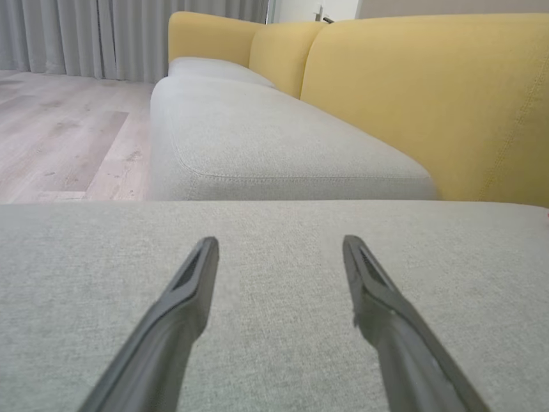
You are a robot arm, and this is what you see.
### How much farther into the scene does the spot at (243, 41) lie than the yellow backrest @ (464, 98)?
(1) 1.78 m (2) 1.08 m (3) 0.66 m
1

